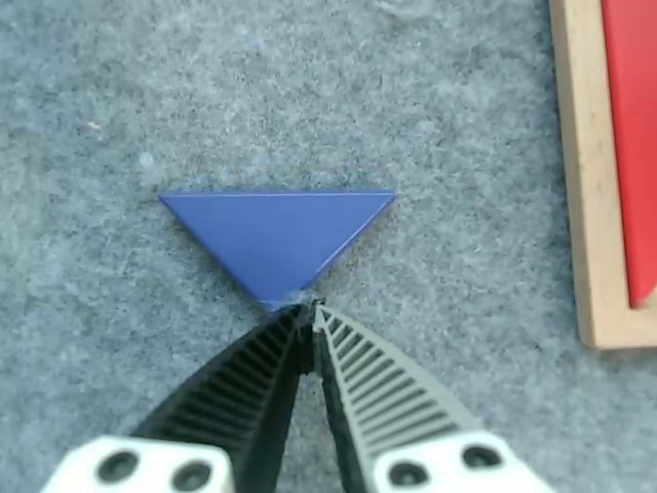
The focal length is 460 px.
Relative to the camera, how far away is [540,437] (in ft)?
0.401

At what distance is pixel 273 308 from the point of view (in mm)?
123

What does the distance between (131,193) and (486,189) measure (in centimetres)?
9.7

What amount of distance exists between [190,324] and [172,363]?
0.012 meters

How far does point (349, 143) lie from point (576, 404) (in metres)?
0.092

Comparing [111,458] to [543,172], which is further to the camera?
[543,172]

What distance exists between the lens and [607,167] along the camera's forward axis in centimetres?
11.6

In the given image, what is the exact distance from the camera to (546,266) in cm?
12.4

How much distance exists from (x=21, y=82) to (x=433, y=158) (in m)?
0.119

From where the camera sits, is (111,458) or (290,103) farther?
(290,103)

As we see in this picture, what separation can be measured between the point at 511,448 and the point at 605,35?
109 mm

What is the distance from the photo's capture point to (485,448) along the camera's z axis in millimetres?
76

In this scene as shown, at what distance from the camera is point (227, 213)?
0.125 m

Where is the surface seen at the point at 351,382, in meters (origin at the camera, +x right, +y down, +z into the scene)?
(0.005, 0.027, 0.093)

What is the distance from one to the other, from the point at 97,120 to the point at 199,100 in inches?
1.17

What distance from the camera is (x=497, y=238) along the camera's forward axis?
12.5cm

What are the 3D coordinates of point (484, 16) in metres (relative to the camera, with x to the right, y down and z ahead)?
(0.043, -0.063, 0.127)

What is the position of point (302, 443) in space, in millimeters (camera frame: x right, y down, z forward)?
(-7, 52, 124)

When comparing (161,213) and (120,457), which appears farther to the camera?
(161,213)

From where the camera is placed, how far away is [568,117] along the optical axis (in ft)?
0.390

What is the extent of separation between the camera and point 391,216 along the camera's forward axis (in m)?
0.126
